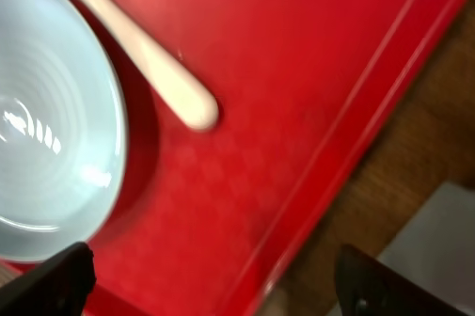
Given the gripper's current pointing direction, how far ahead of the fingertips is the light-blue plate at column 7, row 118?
Roughly 4.7 in ahead of the tips.
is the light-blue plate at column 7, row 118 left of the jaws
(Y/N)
Y
